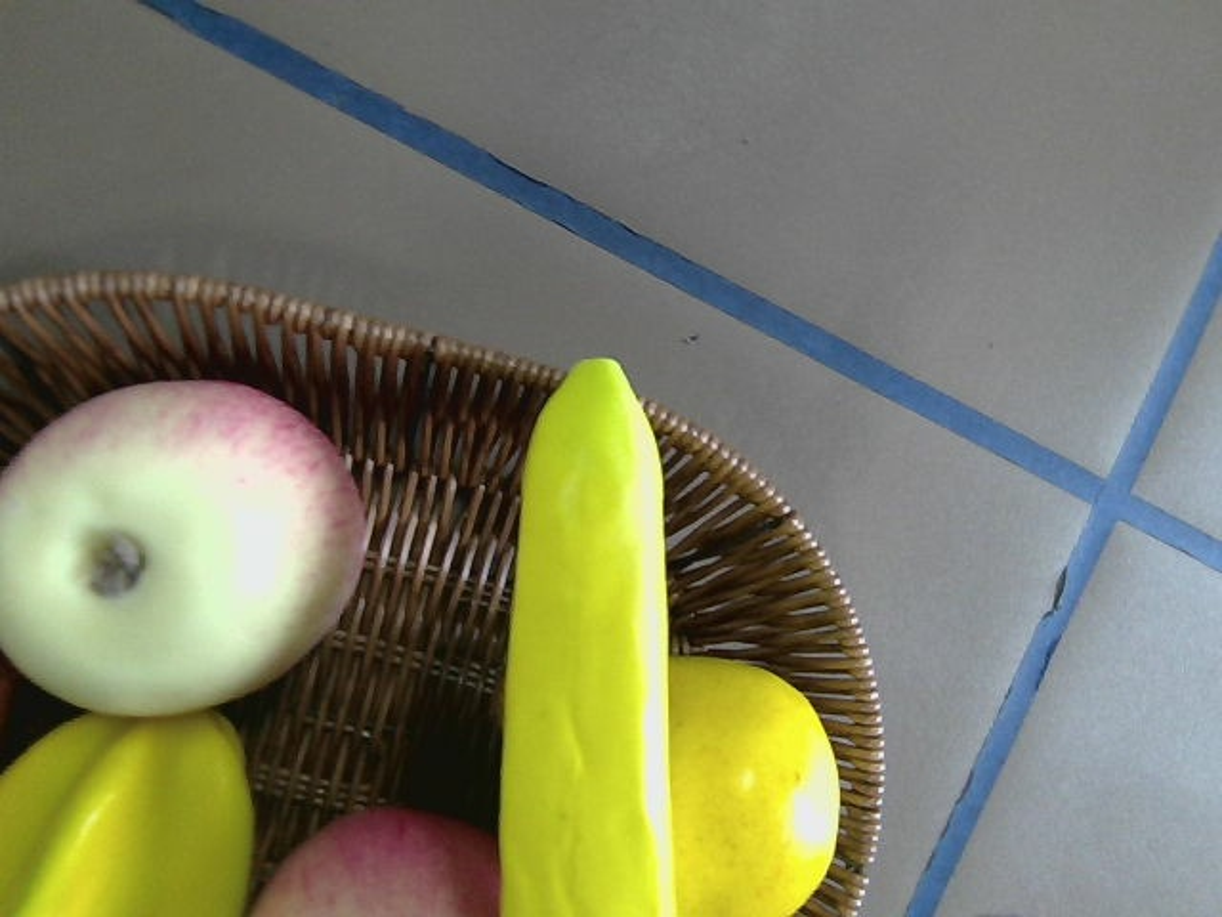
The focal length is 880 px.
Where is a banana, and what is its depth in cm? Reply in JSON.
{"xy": [587, 849], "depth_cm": 17.7}
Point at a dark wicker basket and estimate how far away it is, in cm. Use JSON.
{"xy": [384, 717], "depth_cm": 26.3}
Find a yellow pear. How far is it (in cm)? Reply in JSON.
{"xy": [753, 763], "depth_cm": 21.3}
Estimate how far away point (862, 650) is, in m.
0.249
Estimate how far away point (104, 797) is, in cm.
19.9
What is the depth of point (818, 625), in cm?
25.2
